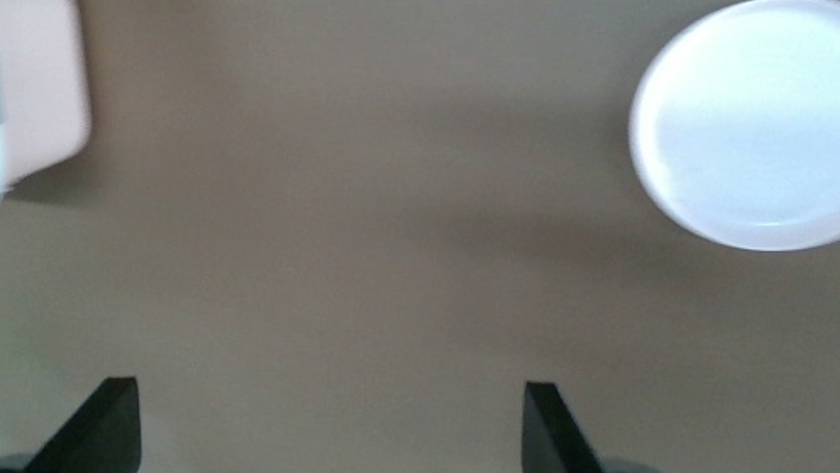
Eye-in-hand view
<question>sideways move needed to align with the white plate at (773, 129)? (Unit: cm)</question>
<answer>It comes to 30.1 cm to the right.</answer>
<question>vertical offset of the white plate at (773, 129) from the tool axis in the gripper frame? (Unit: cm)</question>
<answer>Shift 4.4 cm up.</answer>
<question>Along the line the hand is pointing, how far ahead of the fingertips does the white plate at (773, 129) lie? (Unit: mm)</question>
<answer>Looks like 316 mm.</answer>
